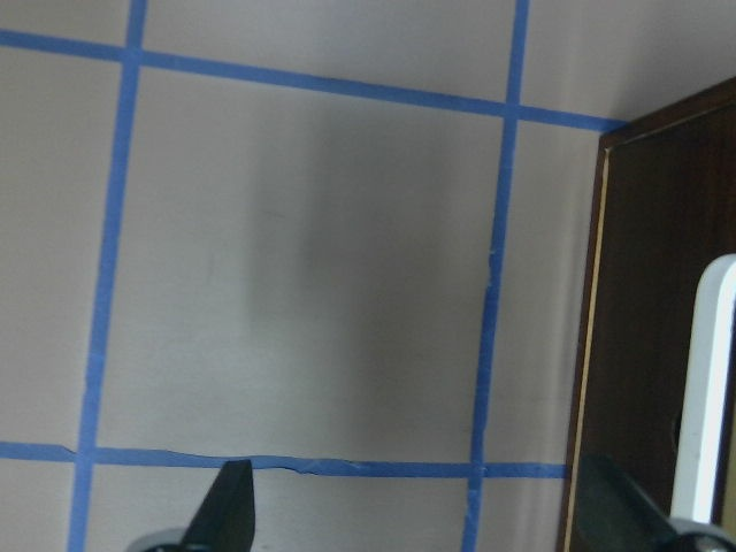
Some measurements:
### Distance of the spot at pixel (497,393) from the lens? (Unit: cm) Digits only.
35.8

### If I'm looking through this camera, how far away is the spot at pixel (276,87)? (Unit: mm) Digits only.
332

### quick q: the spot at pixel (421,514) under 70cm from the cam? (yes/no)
yes

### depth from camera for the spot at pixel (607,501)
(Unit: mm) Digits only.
126

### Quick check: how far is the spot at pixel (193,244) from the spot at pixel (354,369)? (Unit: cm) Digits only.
12.7

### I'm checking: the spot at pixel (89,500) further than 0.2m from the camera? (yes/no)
yes

